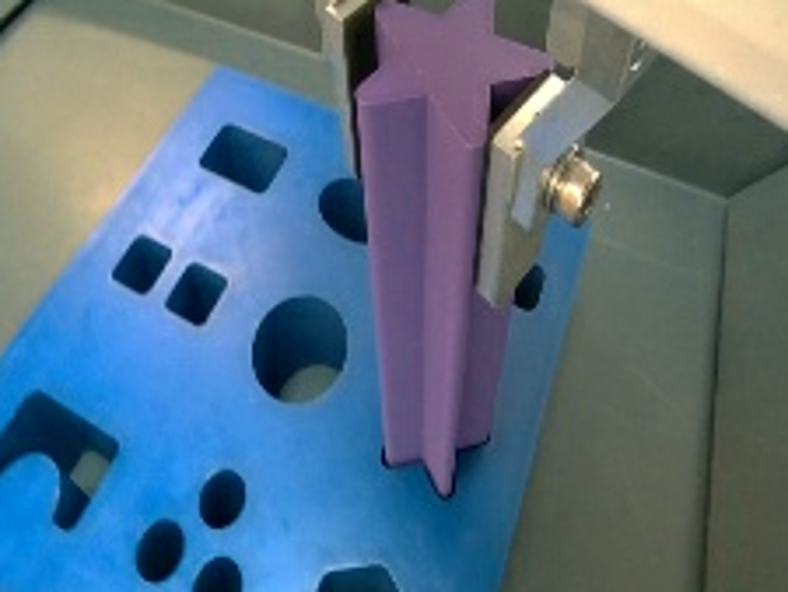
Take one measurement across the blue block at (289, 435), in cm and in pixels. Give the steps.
True span ≈ 23.7 cm
Opposite edges: (0, 358), (521, 497)
Apparent span = sqrt((521 - 0)^2 + (497 - 358)^2) = 539 px
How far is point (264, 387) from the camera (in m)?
0.267
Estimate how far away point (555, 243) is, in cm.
28.1
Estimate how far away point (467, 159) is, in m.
0.113
